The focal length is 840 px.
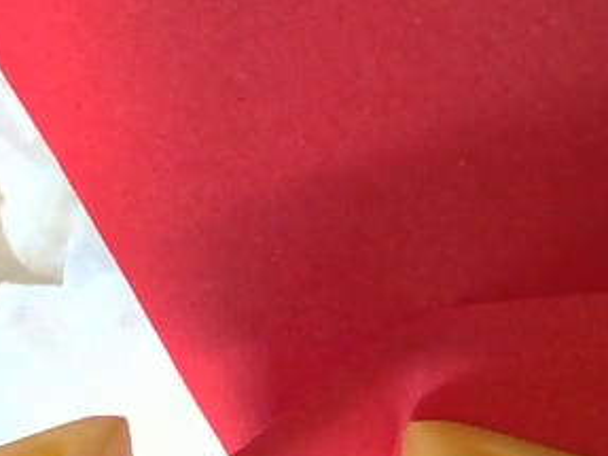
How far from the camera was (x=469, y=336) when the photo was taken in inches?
3.15

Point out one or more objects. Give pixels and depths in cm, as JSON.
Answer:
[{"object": "paper", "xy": [441, 5], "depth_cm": 6.8}]

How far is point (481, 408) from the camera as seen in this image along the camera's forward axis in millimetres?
82

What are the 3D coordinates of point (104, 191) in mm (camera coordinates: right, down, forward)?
(-25, -5, 105)

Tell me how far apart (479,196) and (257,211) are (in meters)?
0.026

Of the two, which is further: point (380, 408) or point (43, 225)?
point (43, 225)

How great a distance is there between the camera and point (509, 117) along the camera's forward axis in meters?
0.069

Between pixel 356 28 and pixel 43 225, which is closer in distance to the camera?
pixel 356 28

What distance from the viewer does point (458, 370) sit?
8.2 centimetres

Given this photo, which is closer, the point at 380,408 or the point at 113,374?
the point at 380,408

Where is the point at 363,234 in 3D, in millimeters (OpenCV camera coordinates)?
(6, 0, 83)

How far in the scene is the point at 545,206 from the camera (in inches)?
2.80

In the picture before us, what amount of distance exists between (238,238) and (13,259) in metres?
0.050

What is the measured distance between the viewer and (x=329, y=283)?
89 mm

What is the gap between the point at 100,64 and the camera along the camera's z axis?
0.094m

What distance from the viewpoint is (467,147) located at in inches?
2.86

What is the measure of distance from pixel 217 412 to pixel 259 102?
4.6cm
